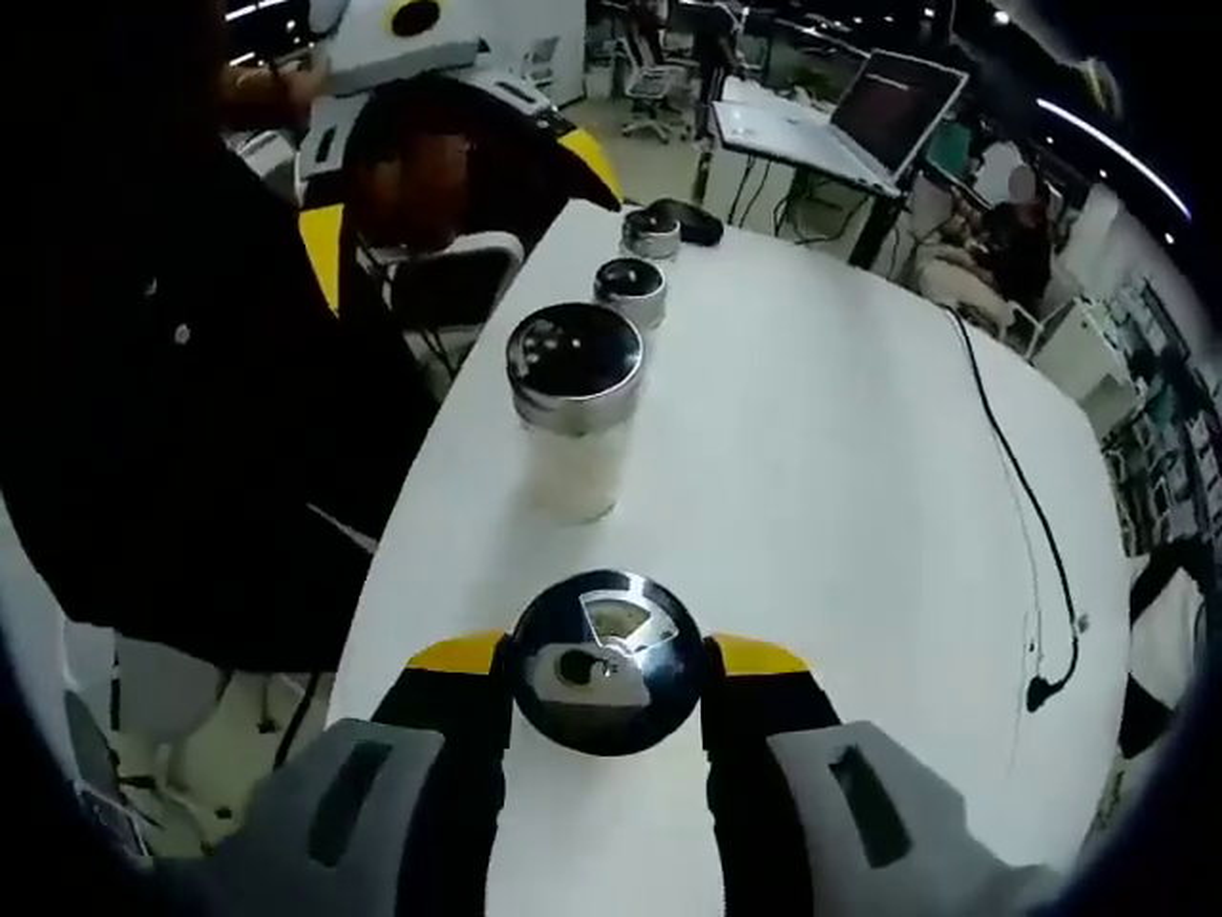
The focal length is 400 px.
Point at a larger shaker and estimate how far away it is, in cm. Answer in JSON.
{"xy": [573, 392], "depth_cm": 13.9}
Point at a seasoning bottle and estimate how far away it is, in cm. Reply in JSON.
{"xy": [608, 660], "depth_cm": 9.9}
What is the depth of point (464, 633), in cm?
20.5
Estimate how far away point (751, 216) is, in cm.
169.8
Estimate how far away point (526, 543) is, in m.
0.23
